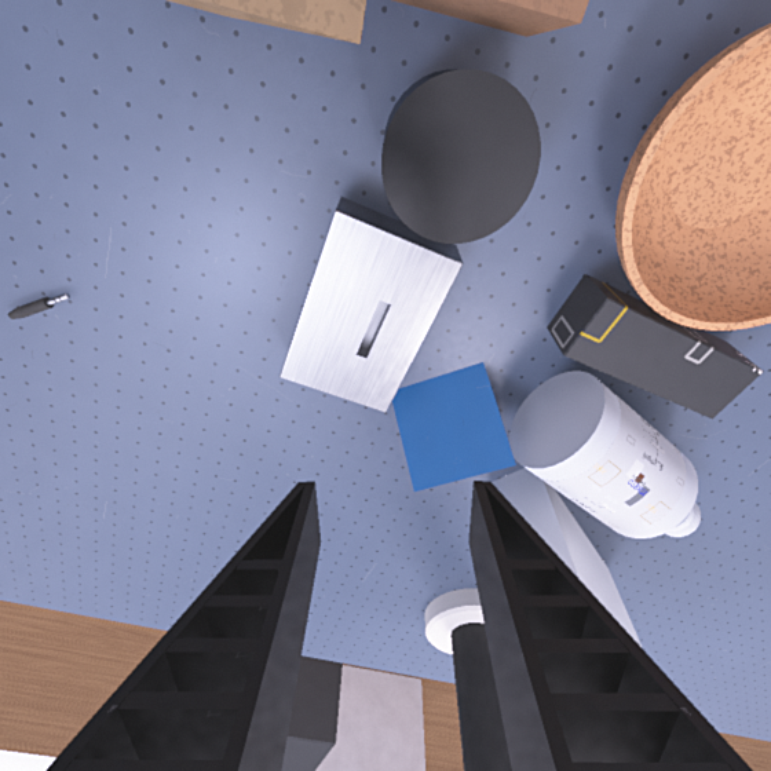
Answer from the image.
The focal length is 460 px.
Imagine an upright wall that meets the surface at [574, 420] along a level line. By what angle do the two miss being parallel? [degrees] 0
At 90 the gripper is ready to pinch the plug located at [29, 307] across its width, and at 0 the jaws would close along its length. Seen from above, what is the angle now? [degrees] 18
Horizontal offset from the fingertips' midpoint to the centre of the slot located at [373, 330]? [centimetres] 4.1
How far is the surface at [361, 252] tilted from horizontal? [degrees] 0
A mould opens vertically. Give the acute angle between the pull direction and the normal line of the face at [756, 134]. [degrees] 0
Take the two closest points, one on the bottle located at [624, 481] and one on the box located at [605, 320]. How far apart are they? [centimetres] 0.6
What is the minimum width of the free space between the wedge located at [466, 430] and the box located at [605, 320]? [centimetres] 4.4
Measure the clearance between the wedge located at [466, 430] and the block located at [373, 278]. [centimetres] 0.5
